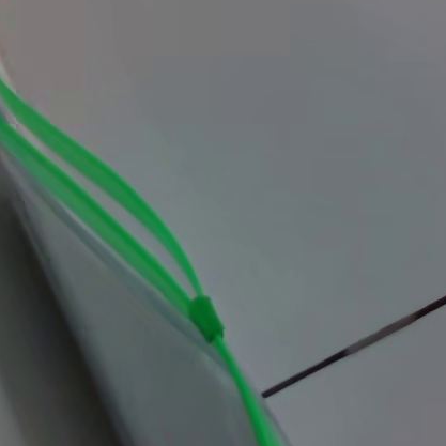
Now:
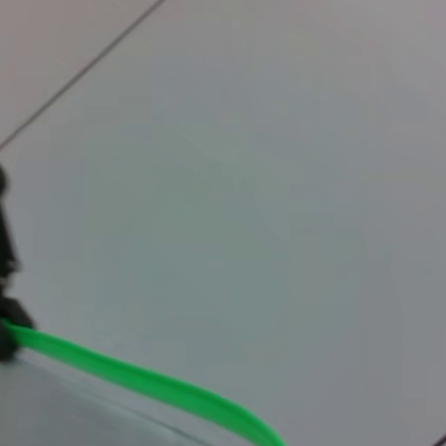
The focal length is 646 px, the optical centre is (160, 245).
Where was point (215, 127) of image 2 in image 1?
out of view
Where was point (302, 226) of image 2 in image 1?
out of view
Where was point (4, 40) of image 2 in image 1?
out of view
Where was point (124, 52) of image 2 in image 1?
out of view
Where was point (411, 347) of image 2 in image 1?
out of view
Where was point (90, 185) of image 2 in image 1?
out of view
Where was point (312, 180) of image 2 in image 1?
out of view
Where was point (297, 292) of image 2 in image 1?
out of view
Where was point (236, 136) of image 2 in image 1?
out of view
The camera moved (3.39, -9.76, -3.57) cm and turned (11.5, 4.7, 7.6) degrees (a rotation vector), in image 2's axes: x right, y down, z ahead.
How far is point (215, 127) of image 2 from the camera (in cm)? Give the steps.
In image 1: out of view, so can't triangulate
Depth by eye ≈ 53.6 cm
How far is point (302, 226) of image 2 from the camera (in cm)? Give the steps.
In image 1: out of view, so can't triangulate
Depth by eye ≈ 49.4 cm
